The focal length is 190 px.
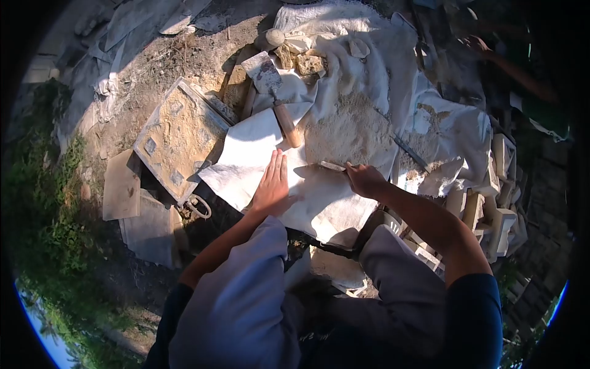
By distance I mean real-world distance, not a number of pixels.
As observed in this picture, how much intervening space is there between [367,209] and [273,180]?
11.87 inches

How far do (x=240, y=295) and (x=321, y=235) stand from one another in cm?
40.6

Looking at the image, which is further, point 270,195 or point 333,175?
point 333,175

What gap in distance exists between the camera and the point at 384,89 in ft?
1.544

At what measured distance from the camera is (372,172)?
0.431 metres

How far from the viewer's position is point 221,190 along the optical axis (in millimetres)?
442

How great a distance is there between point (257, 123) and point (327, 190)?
282 mm

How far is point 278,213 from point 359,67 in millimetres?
493

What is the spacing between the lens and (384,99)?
48.4 centimetres

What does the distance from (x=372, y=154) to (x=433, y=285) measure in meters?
0.408

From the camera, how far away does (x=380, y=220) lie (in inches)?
21.88

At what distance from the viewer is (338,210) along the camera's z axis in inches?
21.50

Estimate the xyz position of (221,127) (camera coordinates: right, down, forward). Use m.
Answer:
(-0.152, -0.139, 0.379)

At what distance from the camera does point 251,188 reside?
18.46 inches

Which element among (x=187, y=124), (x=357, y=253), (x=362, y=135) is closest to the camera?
(x=187, y=124)

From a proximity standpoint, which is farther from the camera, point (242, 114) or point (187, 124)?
point (242, 114)

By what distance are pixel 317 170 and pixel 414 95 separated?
0.418 meters

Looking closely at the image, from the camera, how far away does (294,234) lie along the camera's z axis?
562 mm

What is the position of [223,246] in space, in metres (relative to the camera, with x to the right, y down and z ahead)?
(-0.139, 0.114, 0.360)

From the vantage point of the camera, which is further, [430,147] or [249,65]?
[430,147]

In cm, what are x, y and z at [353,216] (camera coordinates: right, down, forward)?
(19.1, 7.7, 55.7)

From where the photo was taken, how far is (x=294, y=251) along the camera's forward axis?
22.79 inches

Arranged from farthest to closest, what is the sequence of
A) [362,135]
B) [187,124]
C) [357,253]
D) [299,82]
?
1. [357,253]
2. [362,135]
3. [299,82]
4. [187,124]
